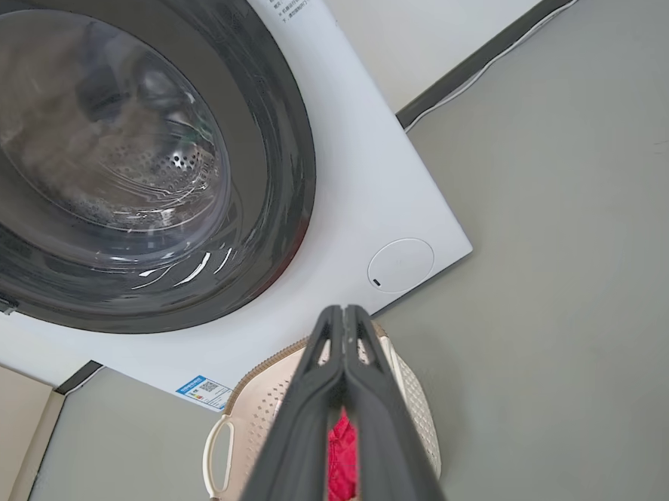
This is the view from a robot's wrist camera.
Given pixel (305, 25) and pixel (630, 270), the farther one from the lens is pixel (630, 270).
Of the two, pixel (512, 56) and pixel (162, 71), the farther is pixel (512, 56).
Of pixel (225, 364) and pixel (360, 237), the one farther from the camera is pixel (225, 364).
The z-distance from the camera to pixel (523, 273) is 55.8 cm.
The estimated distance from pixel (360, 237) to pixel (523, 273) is 25.2 cm.
